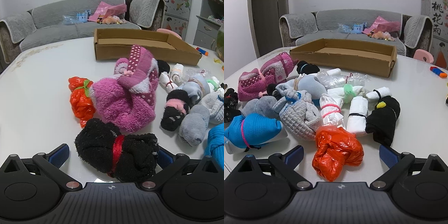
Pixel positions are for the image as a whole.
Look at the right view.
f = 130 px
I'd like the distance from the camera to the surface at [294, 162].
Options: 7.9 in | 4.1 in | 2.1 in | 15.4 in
4.1 in
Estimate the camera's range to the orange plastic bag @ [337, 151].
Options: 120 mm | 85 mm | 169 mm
120 mm
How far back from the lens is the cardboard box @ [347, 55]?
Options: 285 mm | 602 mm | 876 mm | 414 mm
285 mm
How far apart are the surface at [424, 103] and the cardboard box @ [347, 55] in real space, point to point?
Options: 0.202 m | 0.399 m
0.202 m
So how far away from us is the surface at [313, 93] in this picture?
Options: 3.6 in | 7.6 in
7.6 in
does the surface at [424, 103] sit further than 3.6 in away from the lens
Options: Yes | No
Yes
